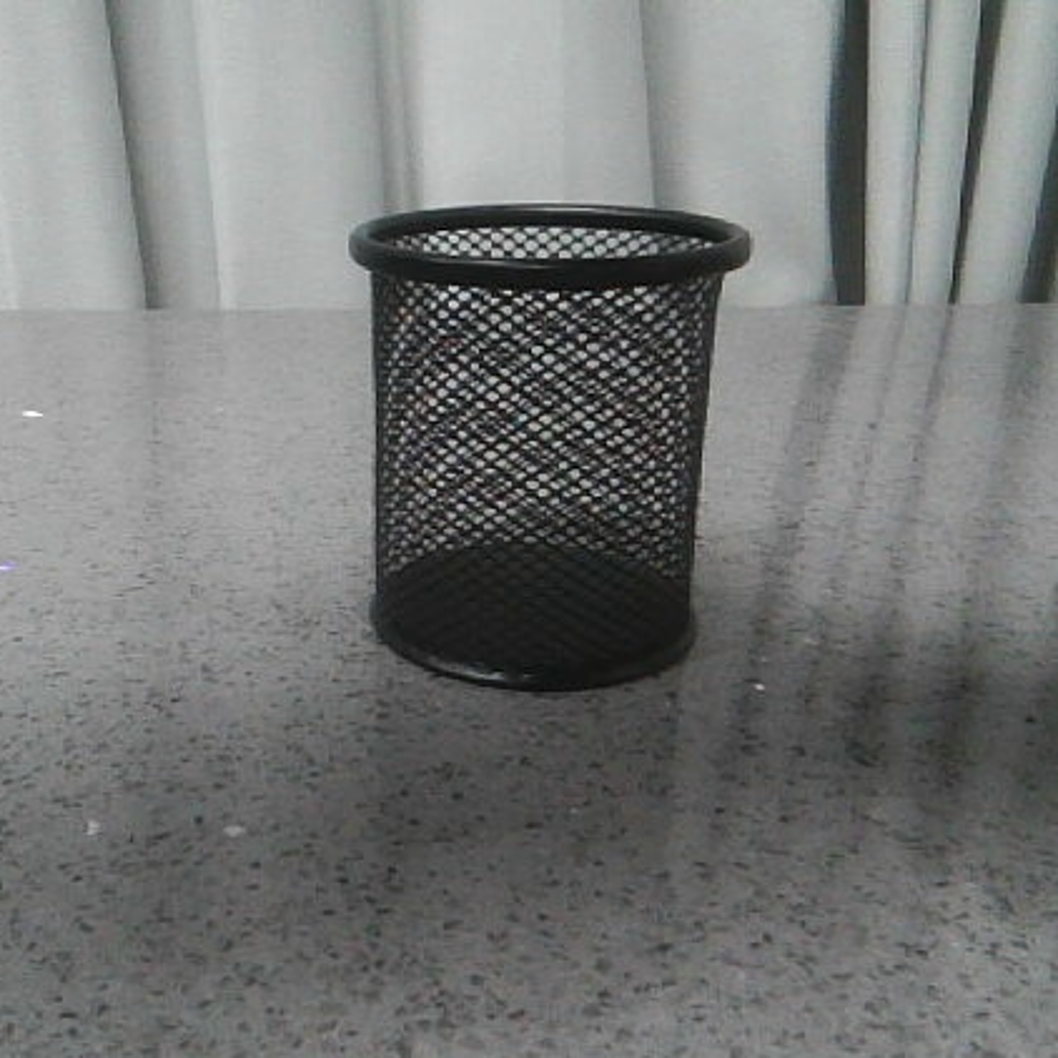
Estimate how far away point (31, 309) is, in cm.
67.2
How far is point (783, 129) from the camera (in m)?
0.669
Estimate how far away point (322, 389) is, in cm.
69.0
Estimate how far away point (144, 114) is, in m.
0.683
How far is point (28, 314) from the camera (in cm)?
67.4
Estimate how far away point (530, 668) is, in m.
0.278
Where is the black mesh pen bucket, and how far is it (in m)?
(545, 387), 0.253 m
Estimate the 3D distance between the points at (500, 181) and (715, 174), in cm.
13.2
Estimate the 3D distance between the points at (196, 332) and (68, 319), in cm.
7.7
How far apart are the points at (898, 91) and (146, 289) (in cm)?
41.9
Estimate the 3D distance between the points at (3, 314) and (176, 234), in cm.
11.0
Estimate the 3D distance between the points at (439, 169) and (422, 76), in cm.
4.8
